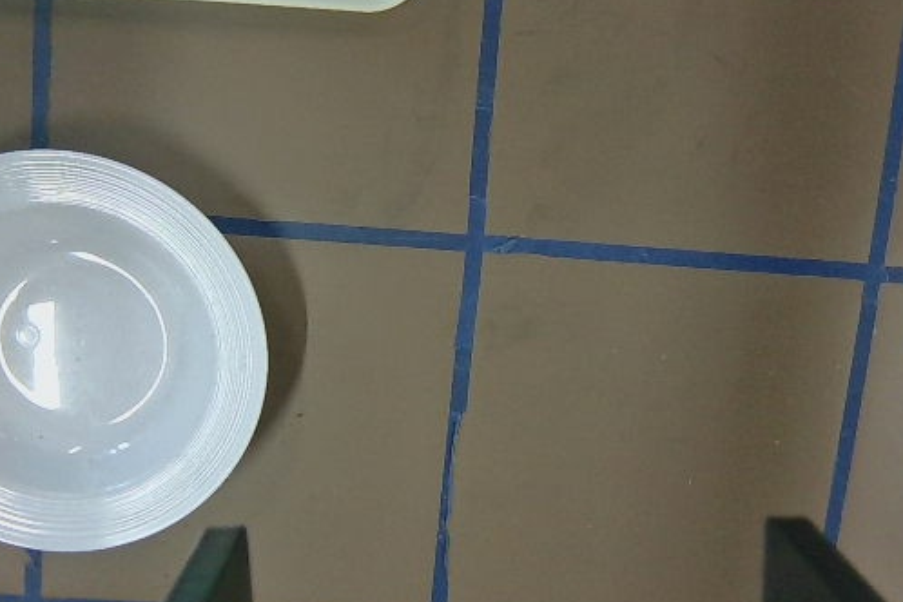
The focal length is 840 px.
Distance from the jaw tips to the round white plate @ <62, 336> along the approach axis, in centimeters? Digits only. 31.8
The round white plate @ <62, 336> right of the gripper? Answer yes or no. No.
